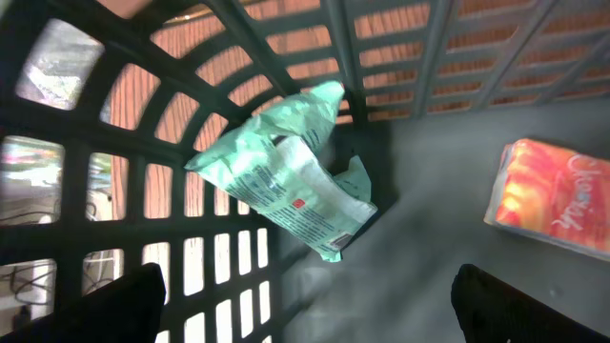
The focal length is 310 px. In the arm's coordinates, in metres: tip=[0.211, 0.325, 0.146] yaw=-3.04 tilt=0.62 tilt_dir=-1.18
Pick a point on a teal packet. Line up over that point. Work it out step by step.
Teal packet: pixel (259, 163)
Going straight down, the gripper lands at: (339, 248)
Error right in the picture ≈ -0.029 m
Error up in the picture ≈ 0.044 m
Picture right, in the arm's axes = (cos(yaw), sin(yaw)) = (cos(-3.04), sin(-3.04)) = (-0.995, -0.101)
Picture up, in the arm's axes = (-sin(yaw), cos(yaw)) = (0.101, -0.995)
Move = error right × picture right + error up × picture up = -0.029 × (-0.995, -0.101) + 0.044 × (0.101, -0.995) = (0.033, -0.041) m
Target = tip + move = (0.211, 0.325) + (0.033, -0.041) = (0.244, 0.284) m
Length of the move = √(0.033² + (-0.041)²) = 0.053 m
Lined up before the move (within 0.02 m)? 0.053 ≥ 0.02, so no
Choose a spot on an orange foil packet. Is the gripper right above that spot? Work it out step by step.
Orange foil packet: pixel (549, 204)
Going straight down, the gripper lands at: (339, 248)
Error right in the picture ≈ 0.115 m
Error up in the picture ≈ 0.026 m
Picture right, in the arm's axes = (cos(yaw), sin(yaw)) = (cos(-3.04), sin(-3.04)) = (-0.995, -0.101)
Picture up, in the arm's axes = (-sin(yaw), cos(yaw)) = (0.101, -0.995)
Move = error right × picture right + error up × picture up = 0.115 × (-0.995, -0.101) + 0.026 × (0.101, -0.995) = (-0.112, -0.037) m
Target = tip + move = (0.211, 0.325) + (-0.112, -0.037) = (0.099, 0.288) m
Length of the move = √((-0.112)² + (-0.037)²) = 0.118 m
Lined up (within 0.02 m)? 0.118 ≥ 0.02, so no
